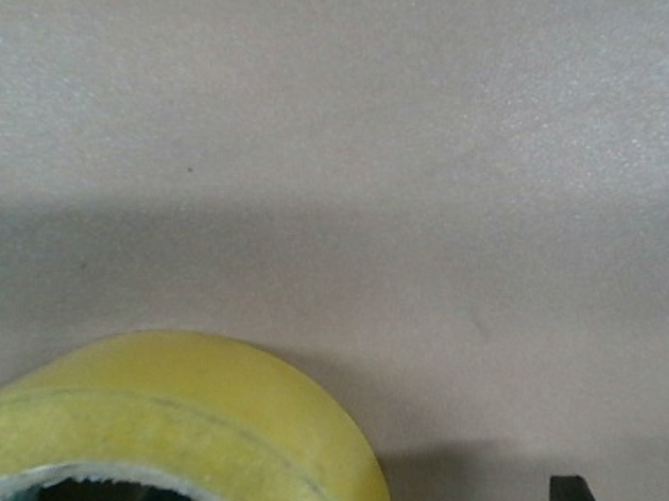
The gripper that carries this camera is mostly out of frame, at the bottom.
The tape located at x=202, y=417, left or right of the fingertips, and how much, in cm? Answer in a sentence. The left-right offset of the tape located at x=202, y=417 with respect to the end effector is 3.0 centimeters left.
